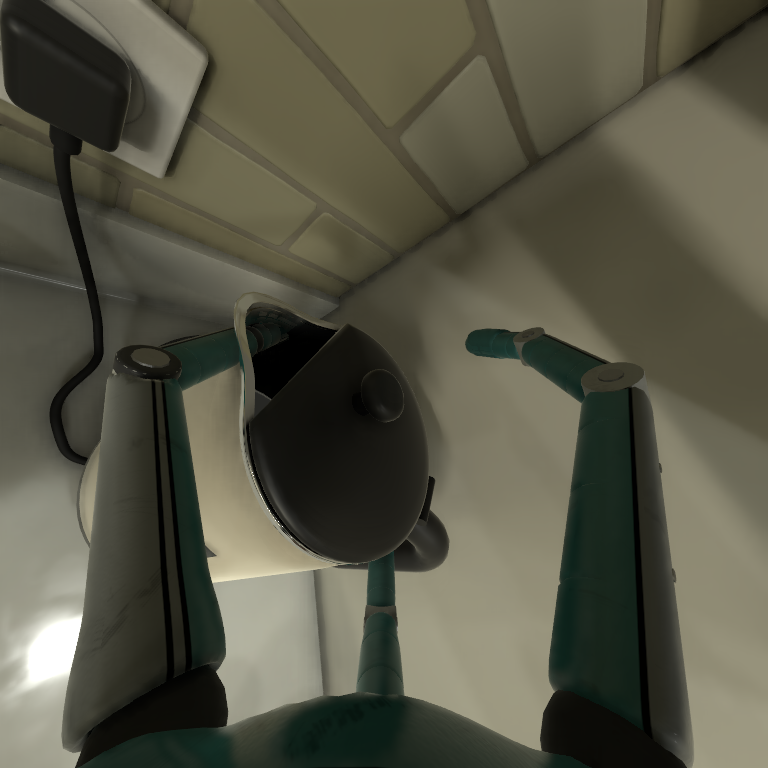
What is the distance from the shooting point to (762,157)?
154 mm

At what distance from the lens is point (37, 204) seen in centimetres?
18.7

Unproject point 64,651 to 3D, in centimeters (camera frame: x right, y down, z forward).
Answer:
(-23.1, 19.4, 20.5)

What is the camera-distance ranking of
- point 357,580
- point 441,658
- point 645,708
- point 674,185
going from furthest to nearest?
point 357,580 > point 441,658 > point 674,185 > point 645,708

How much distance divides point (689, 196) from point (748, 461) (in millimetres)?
156

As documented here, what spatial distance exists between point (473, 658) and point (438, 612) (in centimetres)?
3.8

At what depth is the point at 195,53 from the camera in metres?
0.132

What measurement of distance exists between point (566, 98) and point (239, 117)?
20.4 cm

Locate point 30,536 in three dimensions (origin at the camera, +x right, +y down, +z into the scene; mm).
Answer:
(-258, 111, 207)

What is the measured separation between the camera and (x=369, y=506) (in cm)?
12.0

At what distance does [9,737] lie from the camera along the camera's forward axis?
18.1 cm

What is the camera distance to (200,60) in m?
0.135

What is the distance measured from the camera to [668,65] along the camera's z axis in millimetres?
172

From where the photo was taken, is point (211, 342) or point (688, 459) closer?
point (211, 342)

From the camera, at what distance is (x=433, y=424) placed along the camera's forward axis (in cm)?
27.2

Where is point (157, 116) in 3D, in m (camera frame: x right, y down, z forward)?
(-0.122, -0.144, 0.153)

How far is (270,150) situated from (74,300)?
231mm

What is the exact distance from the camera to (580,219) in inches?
8.14

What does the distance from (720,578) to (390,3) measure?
33.3cm

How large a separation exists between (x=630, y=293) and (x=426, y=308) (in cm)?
15.7

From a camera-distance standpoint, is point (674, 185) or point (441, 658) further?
point (441, 658)

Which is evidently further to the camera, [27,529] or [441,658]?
[441,658]

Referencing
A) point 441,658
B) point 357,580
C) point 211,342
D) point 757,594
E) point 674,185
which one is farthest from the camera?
point 357,580
